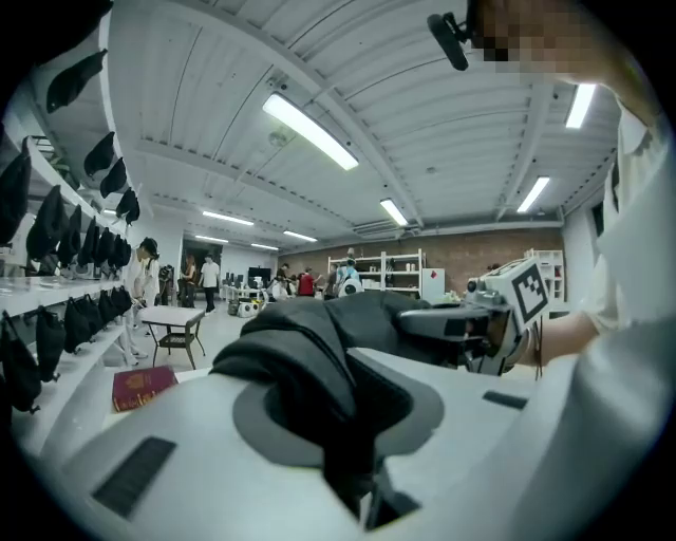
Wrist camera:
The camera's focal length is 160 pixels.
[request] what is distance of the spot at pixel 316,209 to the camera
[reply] Around 352.7 centimetres.
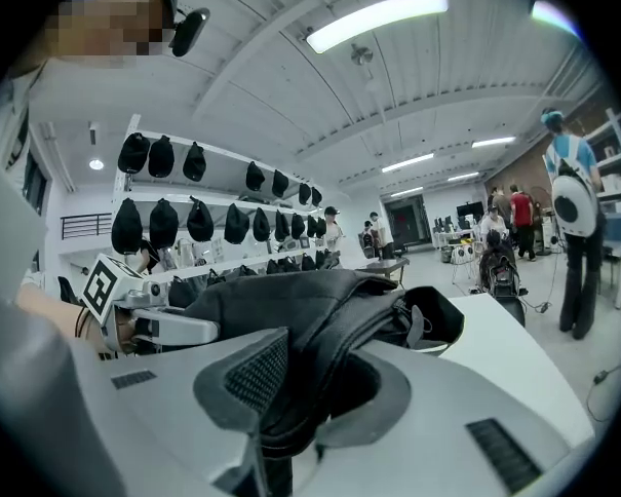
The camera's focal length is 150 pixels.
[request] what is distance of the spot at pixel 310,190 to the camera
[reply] Around 176.5 centimetres.
